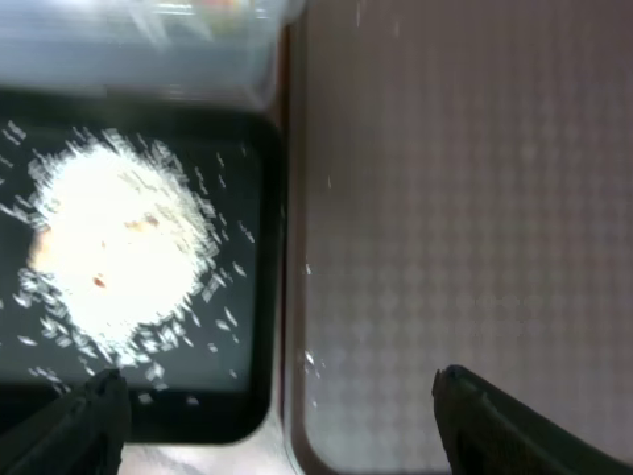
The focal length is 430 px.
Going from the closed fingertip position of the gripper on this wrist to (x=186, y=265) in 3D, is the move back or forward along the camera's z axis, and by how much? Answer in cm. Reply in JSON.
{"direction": "forward", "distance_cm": 16.7}

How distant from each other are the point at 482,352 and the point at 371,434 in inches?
3.66

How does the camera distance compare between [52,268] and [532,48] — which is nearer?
[52,268]

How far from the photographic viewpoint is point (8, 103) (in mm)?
231

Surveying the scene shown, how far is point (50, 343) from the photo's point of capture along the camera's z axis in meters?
0.24

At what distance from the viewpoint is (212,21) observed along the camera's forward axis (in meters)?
0.27

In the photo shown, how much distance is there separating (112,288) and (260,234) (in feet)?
0.32

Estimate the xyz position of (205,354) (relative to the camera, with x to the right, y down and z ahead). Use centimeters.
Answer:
(-7.0, 7.3, 26.2)

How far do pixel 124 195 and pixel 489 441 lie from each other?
238mm

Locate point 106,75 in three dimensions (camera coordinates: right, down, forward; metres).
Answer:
(-0.131, -0.100, 0.254)

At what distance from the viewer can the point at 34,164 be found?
9.87 inches

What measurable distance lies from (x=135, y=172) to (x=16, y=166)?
0.07 metres

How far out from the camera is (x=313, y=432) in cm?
27.0

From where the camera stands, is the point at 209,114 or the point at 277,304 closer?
the point at 209,114

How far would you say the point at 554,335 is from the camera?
31.1 cm

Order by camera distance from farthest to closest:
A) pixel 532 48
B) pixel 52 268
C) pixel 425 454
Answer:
pixel 532 48 → pixel 425 454 → pixel 52 268

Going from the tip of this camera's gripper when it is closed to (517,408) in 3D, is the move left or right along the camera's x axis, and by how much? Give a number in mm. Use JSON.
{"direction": "right", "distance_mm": 42}

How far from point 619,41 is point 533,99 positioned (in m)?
0.09

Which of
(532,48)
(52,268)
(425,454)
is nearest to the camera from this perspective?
(52,268)

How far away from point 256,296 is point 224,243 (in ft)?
0.13

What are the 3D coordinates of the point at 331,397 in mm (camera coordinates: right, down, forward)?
(9, 102, 275)

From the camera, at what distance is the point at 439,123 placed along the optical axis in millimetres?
310

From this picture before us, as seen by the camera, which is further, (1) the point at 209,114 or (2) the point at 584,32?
(2) the point at 584,32

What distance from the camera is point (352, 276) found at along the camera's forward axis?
28.6 cm

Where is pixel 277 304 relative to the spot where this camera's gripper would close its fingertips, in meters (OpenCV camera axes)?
(-0.016, 0.009, 0.178)

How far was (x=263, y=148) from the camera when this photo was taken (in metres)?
0.27

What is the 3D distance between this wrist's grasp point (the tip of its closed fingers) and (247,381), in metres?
0.18
